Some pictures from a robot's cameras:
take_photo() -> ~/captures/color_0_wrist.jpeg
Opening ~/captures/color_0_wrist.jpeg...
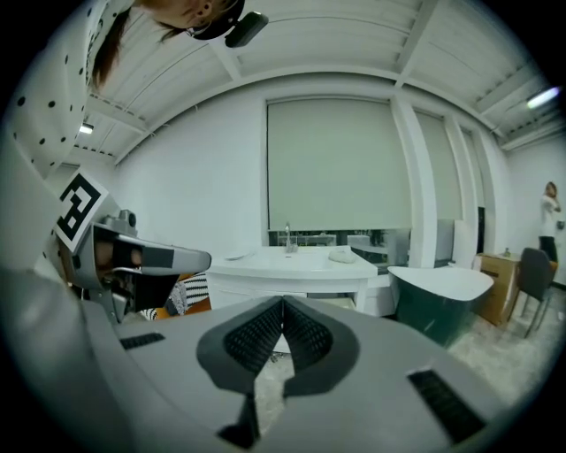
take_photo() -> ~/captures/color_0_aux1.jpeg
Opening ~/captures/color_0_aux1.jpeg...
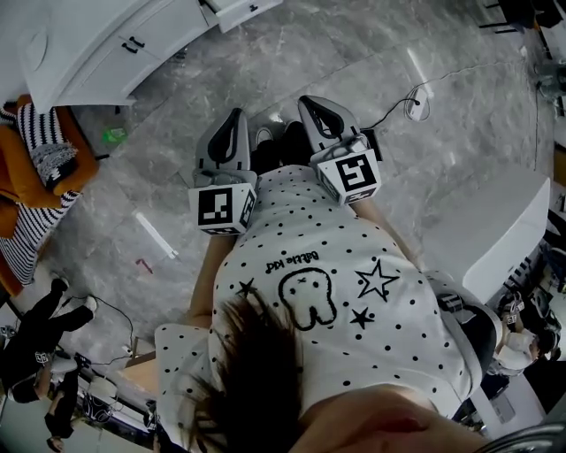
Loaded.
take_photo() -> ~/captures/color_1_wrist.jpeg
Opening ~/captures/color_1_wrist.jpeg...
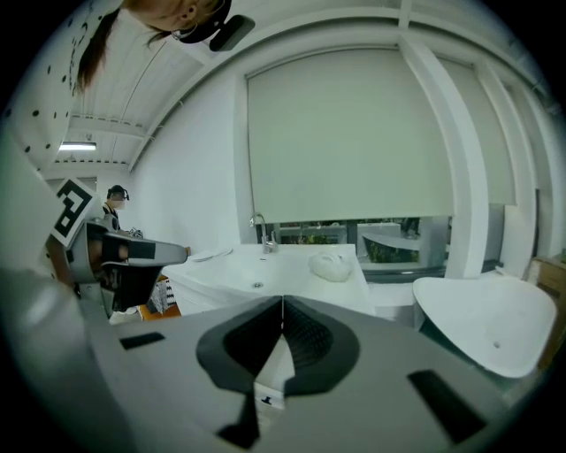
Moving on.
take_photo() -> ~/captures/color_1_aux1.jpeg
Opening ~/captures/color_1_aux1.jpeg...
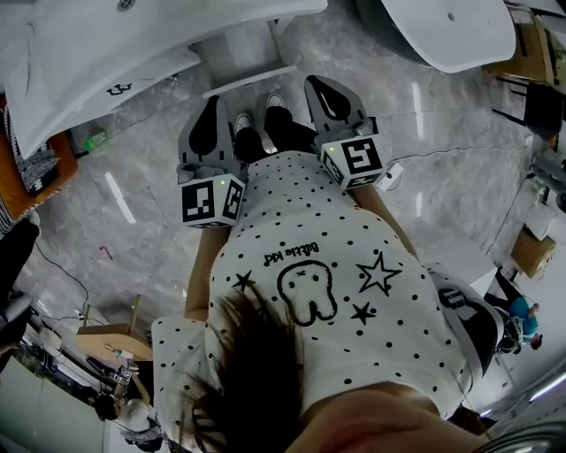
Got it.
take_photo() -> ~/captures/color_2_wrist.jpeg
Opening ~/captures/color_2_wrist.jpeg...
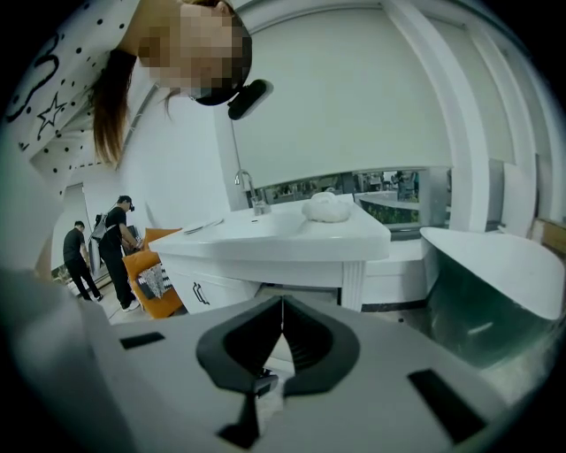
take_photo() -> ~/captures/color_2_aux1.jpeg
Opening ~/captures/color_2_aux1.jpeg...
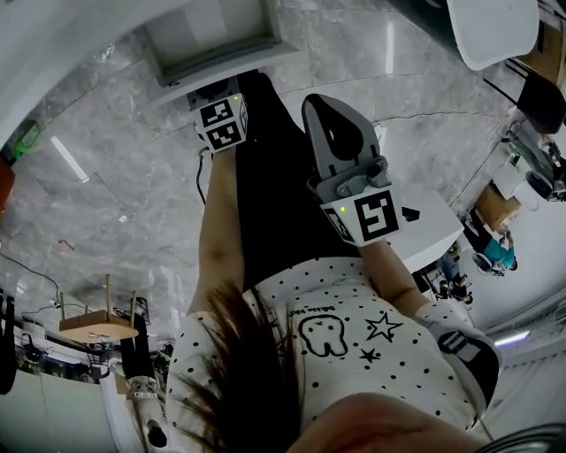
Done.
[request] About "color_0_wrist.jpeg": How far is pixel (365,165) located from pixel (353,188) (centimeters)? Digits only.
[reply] 28.4
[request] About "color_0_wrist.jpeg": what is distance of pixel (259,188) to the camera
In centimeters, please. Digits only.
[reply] 116.0
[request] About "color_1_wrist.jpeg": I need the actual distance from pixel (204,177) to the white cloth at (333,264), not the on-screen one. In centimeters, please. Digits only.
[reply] 118.0
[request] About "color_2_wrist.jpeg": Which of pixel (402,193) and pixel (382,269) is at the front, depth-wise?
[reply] pixel (382,269)
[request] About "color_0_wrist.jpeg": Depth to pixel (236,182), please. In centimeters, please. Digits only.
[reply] 118.6
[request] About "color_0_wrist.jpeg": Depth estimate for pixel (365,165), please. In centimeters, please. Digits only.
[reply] 117.5
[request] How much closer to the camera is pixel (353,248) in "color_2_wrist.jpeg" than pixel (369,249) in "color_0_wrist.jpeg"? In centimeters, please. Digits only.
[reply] 156.0
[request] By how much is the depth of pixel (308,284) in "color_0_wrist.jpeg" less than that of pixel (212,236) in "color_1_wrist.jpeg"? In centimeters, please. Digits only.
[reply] 39.8
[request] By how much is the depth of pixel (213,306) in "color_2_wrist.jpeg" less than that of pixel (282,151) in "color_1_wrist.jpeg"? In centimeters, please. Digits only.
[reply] 41.5
